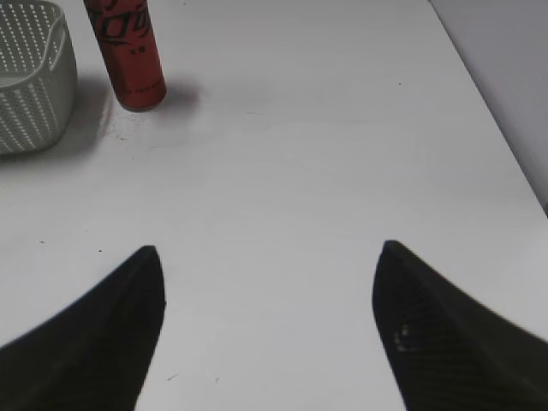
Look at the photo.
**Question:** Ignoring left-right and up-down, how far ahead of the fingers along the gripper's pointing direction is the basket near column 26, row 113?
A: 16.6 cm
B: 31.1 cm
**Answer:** B

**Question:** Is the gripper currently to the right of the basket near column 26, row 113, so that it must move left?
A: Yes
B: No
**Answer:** A

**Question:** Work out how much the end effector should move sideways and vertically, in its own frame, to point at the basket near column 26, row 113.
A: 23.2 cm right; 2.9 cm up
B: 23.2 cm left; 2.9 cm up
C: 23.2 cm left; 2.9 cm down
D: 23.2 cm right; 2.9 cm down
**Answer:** C

